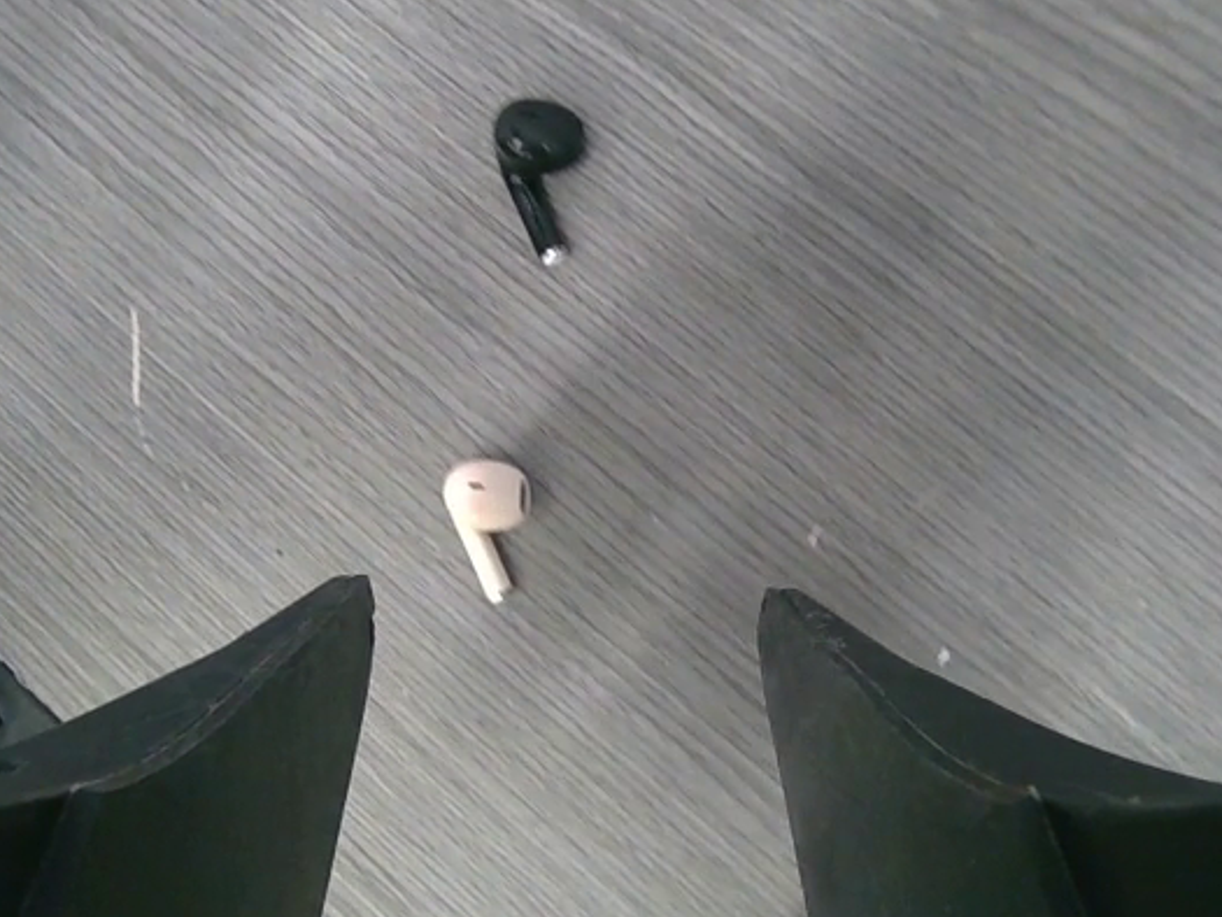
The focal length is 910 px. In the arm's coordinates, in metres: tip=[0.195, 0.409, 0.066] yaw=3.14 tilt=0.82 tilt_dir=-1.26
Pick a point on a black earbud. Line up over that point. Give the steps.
Black earbud: pixel (536, 133)
Where the gripper would land: (635, 562)
Gap right in the picture ≈ -0.017 m
Gap up in the picture ≈ 0.086 m
Picture right, in the arm's axes = (cos(yaw), sin(yaw)) = (cos(3.14), sin(3.14)) = (-1.000, 0.002)
Picture up, in the arm's axes = (-sin(yaw), cos(yaw)) = (-0.002, -1.000)
Move = gap right × picture right + gap up × picture up = -0.017 × (-1.000, 0.002) + 0.086 × (-0.002, -1.000) = (0.017, -0.086) m
Goal = tip + move = (0.195, 0.409) + (0.017, -0.086) = (0.212, 0.323) m
Distance to move = √(0.017² + (-0.086)²) = 0.088 m
Lined up to begin with (within 0.02 m)? 0.088 ≥ 0.02, so no
